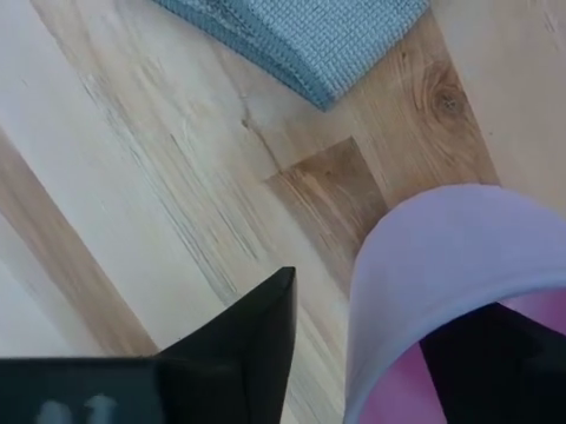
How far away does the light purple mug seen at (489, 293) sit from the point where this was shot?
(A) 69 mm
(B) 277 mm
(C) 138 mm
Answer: A
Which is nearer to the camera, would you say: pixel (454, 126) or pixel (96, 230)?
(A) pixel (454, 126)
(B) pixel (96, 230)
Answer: A
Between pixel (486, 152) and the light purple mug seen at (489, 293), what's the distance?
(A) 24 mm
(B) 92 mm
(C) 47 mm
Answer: B
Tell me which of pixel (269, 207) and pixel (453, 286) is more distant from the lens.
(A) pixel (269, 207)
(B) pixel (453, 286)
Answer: A
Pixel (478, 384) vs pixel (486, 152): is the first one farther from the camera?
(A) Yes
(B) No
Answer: B
